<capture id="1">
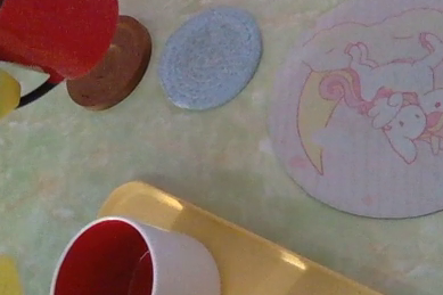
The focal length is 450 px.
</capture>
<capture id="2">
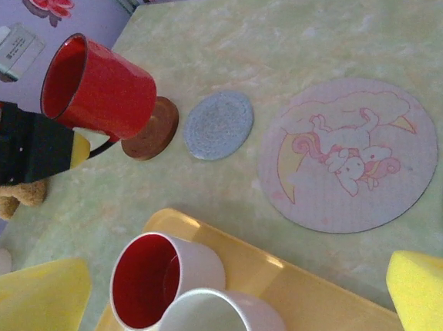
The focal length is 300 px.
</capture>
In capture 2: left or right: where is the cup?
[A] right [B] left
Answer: B
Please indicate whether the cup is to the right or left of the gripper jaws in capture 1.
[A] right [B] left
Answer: B
